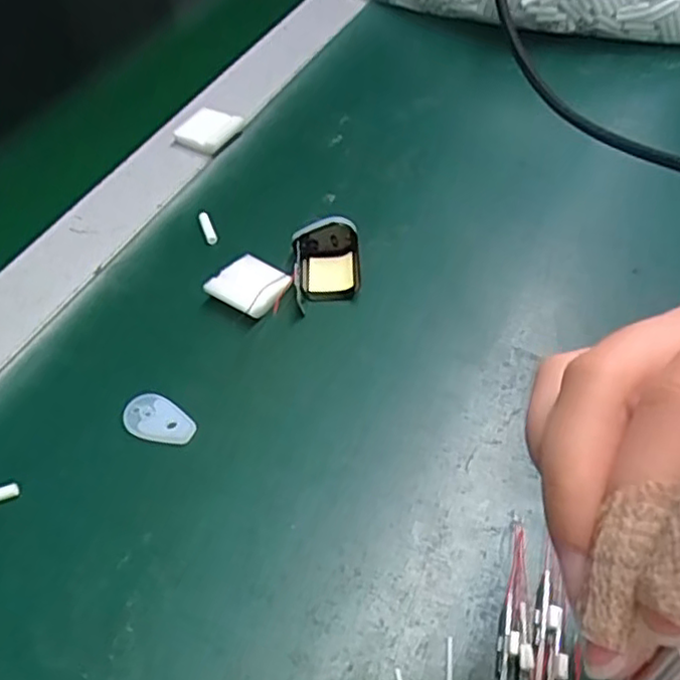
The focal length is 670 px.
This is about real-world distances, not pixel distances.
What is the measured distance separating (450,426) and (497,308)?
0.079 meters

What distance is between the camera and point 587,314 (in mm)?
358

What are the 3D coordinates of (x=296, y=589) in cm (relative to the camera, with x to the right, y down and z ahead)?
(-1.8, 10.2, 27.3)

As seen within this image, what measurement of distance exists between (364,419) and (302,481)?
4.3 cm

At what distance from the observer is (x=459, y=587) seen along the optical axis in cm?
27.3

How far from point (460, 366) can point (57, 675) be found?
0.721ft

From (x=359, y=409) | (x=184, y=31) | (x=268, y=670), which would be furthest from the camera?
(x=184, y=31)

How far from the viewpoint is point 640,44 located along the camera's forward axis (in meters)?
0.519

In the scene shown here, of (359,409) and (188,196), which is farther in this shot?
(188,196)

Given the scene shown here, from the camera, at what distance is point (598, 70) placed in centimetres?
49.5

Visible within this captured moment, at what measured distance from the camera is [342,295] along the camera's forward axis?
365 millimetres

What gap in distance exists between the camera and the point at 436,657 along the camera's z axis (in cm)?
25.6

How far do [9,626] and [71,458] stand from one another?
73mm

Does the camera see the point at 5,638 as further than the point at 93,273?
No

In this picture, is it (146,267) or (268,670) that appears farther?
(146,267)

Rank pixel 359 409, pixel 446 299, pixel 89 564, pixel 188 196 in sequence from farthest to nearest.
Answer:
pixel 188 196
pixel 446 299
pixel 359 409
pixel 89 564

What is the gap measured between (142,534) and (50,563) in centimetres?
3.8

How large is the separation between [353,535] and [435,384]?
88 mm

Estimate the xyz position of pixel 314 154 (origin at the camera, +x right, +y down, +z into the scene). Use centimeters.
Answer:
(-1.7, -12.2, 44.0)

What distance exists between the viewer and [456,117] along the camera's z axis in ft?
1.501

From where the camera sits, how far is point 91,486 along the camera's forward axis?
11.85 inches

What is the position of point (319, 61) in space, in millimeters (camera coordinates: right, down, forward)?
(-16, -210, 508)

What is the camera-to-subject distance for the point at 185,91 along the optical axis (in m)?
1.806
